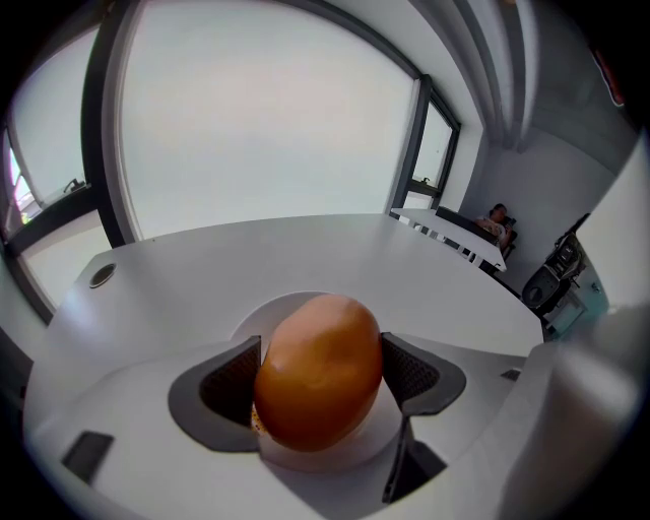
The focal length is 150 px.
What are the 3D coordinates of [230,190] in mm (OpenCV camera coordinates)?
(-406, -304, 566)

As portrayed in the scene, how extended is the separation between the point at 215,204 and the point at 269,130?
1.286ft

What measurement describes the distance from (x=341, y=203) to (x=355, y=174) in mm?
208

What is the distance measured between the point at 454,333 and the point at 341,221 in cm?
36.3

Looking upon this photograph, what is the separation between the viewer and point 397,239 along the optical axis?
15.29 inches

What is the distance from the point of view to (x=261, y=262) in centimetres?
23.6

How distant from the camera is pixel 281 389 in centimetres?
6.4

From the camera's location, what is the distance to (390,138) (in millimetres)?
846

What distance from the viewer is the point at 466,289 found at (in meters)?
0.249

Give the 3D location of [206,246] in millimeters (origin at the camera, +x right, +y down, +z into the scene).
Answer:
(-224, -28, 249)

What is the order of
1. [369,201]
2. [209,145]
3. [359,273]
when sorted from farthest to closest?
[369,201] > [209,145] > [359,273]

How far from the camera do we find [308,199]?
0.803 m

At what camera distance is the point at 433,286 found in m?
0.245

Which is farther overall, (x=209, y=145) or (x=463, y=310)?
(x=209, y=145)

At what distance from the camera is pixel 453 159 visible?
124.7 centimetres

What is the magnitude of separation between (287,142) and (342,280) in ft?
2.273

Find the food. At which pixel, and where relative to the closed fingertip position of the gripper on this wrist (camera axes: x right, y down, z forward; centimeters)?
(318, 371), offset (-1.1, 0.2, -4.3)

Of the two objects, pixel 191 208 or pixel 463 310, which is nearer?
pixel 463 310
